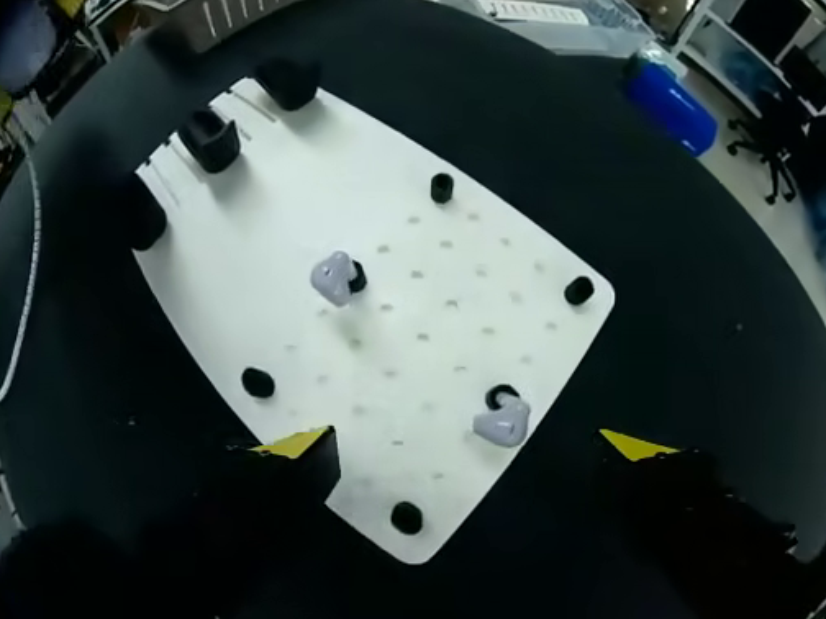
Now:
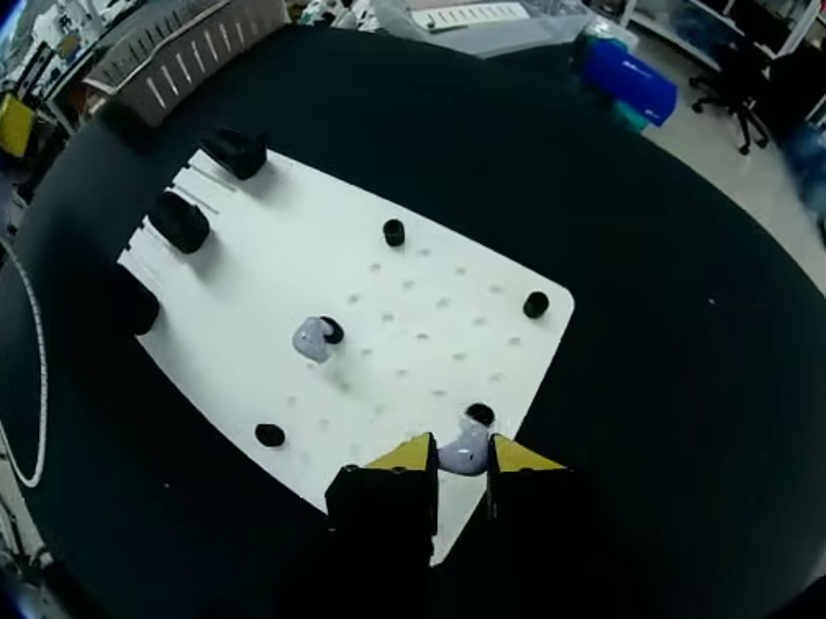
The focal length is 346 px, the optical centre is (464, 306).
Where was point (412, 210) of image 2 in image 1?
[463, 171]
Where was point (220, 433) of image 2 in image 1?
[201, 371]
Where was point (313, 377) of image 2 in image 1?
[321, 325]
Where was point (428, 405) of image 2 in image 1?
[446, 378]
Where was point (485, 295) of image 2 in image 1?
[527, 271]
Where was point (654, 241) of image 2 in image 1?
[695, 257]
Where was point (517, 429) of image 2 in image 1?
[540, 419]
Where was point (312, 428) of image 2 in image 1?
[308, 383]
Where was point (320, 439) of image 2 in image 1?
[315, 397]
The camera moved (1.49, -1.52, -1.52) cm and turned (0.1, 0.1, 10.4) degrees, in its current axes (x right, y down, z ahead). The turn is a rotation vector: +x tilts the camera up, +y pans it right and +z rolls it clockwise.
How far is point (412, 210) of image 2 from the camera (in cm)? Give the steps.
Match in image 1: (463, 171)
Lens distortion: small
Without the rotation = (463, 171) rotated by (-0.1, -0.1, -10.4) degrees = (438, 174)
Shift in y = 174 - 210 = -36 px
Pixels from centre = 174 - 306 = -132 px
Depth = (focal length * move down - pixels from centre * move ahead) / shift = (346 * (-1.52) - (-132) * (-1.52)) / (-36) = (-525.92 - 200.64) / (-36) = -726.56 / (-36) = 20.2 cm
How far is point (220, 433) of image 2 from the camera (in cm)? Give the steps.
Match in image 1: (201, 371)
Lens distortion: too large to triangulate
Estimated depth ~ 14.3 cm
